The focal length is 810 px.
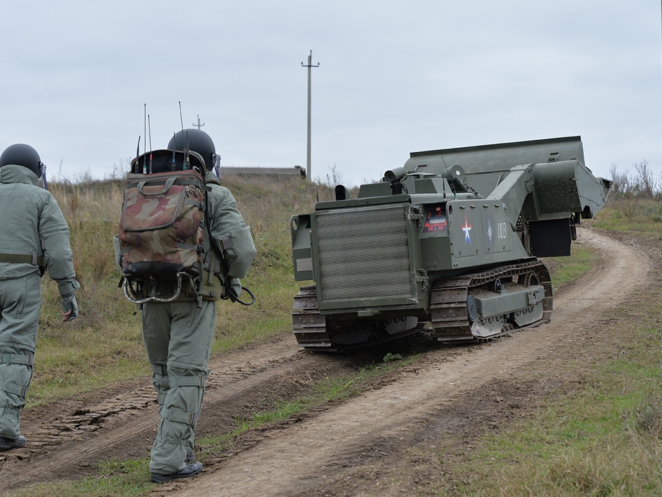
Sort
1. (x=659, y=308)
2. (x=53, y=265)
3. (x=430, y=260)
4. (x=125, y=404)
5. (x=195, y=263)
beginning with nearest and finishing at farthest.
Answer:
(x=195, y=263)
(x=53, y=265)
(x=125, y=404)
(x=430, y=260)
(x=659, y=308)

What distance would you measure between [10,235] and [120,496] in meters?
2.28

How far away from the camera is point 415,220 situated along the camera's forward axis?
8.96 meters

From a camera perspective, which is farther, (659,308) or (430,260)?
(659,308)

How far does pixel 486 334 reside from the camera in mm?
9542

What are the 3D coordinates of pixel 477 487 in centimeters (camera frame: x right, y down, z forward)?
(74, 121, 407)

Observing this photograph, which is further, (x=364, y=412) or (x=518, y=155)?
(x=518, y=155)

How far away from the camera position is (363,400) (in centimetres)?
676

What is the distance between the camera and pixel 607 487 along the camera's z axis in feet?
12.6

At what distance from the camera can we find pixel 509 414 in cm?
574

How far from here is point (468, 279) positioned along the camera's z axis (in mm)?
9336

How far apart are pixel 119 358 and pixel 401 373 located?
13.1ft

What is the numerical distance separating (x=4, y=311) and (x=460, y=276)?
535 cm

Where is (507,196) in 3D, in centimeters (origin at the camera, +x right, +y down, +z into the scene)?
(240, -71, 1101)

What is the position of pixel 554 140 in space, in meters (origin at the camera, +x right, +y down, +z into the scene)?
(3.59, -1.74, 13.01)

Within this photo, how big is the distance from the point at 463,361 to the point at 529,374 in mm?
1187

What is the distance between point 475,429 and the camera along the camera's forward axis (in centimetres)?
541

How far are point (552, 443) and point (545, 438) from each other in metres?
0.10

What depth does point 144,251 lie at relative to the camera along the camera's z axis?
15.8 ft

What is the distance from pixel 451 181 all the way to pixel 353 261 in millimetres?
2771

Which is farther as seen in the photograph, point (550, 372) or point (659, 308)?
point (659, 308)

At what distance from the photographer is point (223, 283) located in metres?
5.24

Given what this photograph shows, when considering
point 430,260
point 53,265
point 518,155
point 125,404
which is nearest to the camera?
point 53,265
